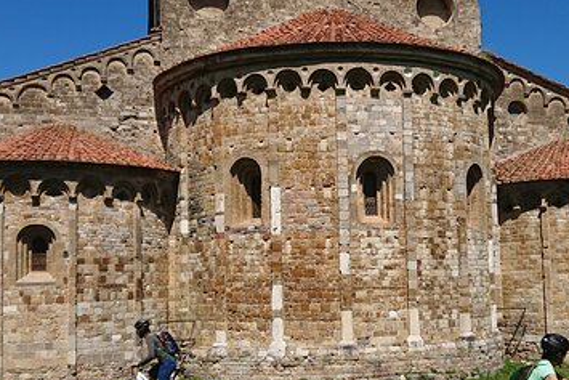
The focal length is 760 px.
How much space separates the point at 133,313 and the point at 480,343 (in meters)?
9.01

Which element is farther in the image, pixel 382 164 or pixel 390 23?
pixel 390 23

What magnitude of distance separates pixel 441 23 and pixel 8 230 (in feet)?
48.1

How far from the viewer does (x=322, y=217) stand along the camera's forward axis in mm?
18209

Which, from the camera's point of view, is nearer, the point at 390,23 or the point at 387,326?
the point at 387,326

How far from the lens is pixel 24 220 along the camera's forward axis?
1951cm

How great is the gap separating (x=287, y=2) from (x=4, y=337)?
1245 cm

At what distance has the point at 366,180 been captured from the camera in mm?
18844

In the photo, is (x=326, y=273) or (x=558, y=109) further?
(x=558, y=109)

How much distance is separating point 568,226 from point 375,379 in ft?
28.0

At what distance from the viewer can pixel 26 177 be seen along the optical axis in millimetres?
19558

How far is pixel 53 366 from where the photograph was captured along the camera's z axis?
19.2 m

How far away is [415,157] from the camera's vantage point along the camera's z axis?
18.8 m

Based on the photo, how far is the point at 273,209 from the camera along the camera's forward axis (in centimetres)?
1846

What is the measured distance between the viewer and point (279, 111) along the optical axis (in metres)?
18.8

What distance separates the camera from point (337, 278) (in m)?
17.9

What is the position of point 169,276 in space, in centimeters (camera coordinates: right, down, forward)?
(-318, 239, 2129)

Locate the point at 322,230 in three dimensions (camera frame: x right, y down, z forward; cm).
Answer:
(92, 95, 1818)

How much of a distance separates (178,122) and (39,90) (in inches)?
171

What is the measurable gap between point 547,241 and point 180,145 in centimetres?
1113

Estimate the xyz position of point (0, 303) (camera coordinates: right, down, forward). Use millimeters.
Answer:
(-6966, 2800, 19167)
